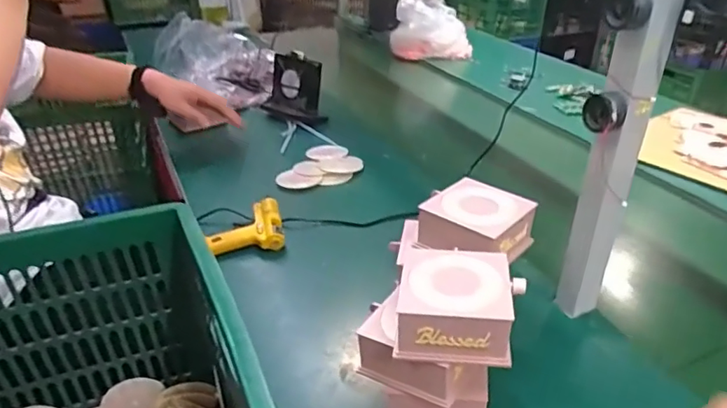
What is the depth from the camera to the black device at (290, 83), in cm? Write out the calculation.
Opposite edges: (294, 51), (294, 121)
Physical span across the view ≈ 16.2 cm
Span in the image = 121 − 51 = 70 px
Focal length ≈ 540 px
Distance from the camera = focal length × physical span / span in the image = 540 × 16.2 / 70 = 125.0 cm
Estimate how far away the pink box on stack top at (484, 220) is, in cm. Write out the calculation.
Opposite edges: (418, 208), (531, 229)
Physical span across the view ≈ 13.6 cm
Span in the image = √((531 − 418)² + (229 − 208)²) = 115 px
Distance from the camera = focal length × physical span / span in the image = 540 × 13.6 / 115 = 63.9 cm
